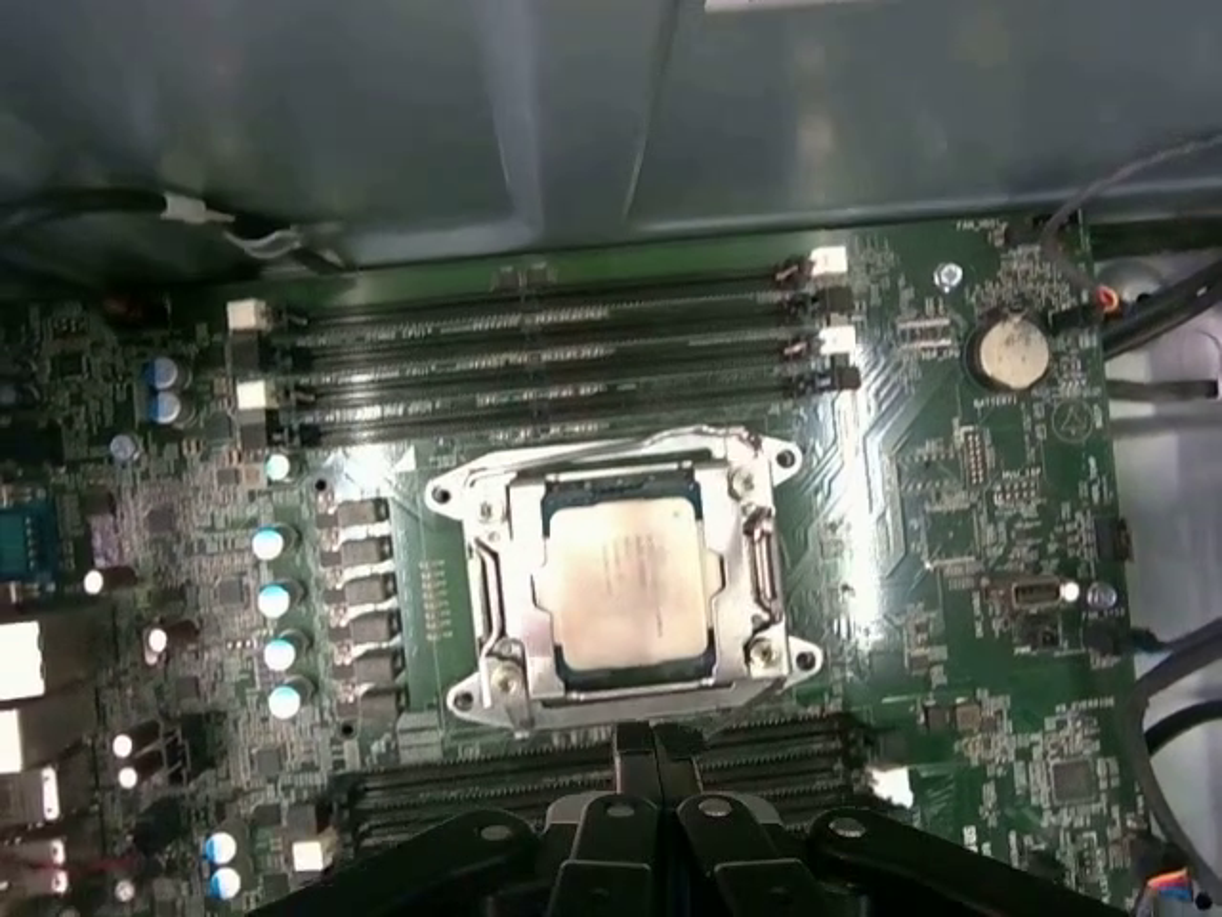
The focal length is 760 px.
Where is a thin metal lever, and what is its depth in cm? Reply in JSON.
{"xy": [594, 457], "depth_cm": 20.4}
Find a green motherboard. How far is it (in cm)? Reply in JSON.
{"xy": [955, 497], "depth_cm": 21.2}
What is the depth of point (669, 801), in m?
0.122
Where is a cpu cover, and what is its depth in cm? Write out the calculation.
Position in the image: (501, 598)
Endpoints: (471, 596), (778, 561)
Size in the image = √((778 - 471)² + (596 - 561)²) = 309 px
True size ≈ 8.2 cm
Distance = focal length · true size / size in the image = 760 · 8.2 / 309 = 20.2 cm
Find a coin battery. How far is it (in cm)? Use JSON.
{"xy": [1007, 348], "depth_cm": 20.7}
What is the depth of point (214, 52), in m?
0.109
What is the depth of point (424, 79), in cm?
12.1
